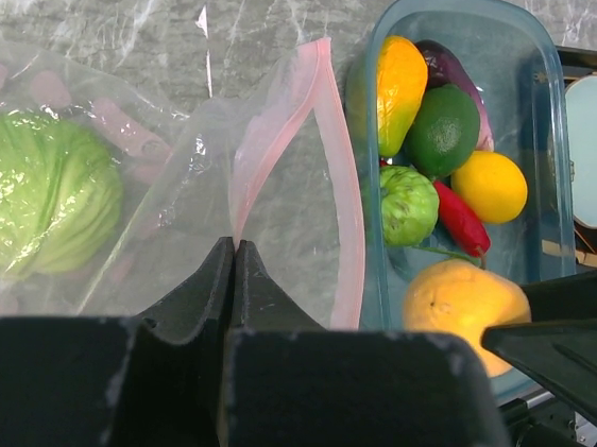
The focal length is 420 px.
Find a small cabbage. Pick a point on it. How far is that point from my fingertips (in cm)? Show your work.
Where the fingertips would meet: at (238, 248), depth ≈ 14.9 cm
Small cabbage: at (408, 205), depth ≈ 34.4 cm
Ahead = object depth − fingertip depth = 34.4 − 14.9 = 19.5 cm
Right of the fingertips ≈ 13.3 cm
Down from the fingertips ≈ -1.2 cm
Distance = √(ahead² + right² + down²) = √(19.5² + 13.3² + (-1.2)²) = 23.6 cm
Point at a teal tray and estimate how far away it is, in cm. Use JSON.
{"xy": [553, 154], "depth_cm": 44.8}
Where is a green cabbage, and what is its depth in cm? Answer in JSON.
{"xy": [30, 191], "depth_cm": 23.4}
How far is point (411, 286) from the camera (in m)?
0.293
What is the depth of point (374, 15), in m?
0.418
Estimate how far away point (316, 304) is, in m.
0.389
